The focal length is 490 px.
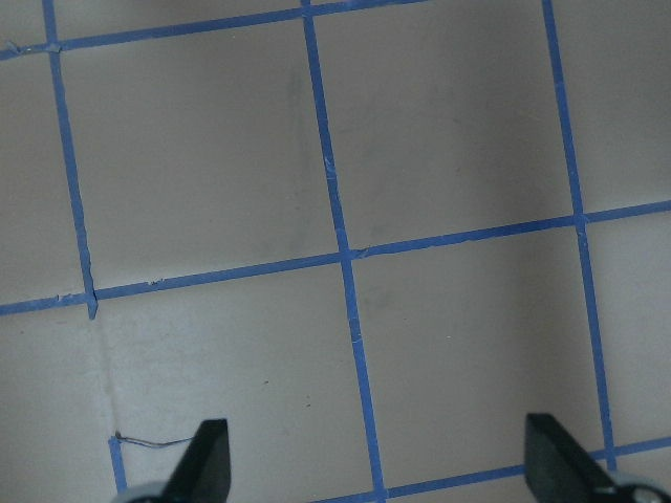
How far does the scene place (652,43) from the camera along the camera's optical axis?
1.599 ft

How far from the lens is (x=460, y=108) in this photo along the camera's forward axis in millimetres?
480

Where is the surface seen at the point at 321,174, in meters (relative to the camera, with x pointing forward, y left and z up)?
(0.475, 0.016, 0.075)

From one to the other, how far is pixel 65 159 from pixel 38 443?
0.275 meters

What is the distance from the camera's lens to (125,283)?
0.468m

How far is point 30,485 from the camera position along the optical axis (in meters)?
0.468

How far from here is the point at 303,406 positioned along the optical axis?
47.9 centimetres

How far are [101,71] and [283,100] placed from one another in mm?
175

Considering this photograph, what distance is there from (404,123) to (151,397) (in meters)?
0.363

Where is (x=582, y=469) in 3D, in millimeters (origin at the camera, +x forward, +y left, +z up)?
(112, -57, -51)

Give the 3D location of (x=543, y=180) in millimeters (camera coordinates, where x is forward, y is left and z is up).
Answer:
(485, -205, 71)

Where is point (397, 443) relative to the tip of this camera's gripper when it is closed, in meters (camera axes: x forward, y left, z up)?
(0.324, -0.048, -0.133)

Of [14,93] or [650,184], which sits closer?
[14,93]

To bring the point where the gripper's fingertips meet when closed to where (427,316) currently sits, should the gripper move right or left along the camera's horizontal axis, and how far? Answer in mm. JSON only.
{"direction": "right", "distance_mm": 77}

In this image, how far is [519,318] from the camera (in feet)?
1.599

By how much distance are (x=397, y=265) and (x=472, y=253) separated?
75mm

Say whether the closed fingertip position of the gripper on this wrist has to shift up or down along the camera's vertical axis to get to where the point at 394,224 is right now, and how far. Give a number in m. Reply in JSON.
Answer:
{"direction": "up", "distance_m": 0.084}

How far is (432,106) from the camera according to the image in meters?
0.478

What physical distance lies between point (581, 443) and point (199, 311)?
0.405 m

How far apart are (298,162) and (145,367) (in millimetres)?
247

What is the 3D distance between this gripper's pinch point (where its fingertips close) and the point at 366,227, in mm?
329

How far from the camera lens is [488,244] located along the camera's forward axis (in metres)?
0.484

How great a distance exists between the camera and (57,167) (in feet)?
1.518

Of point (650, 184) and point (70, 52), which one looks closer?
point (70, 52)
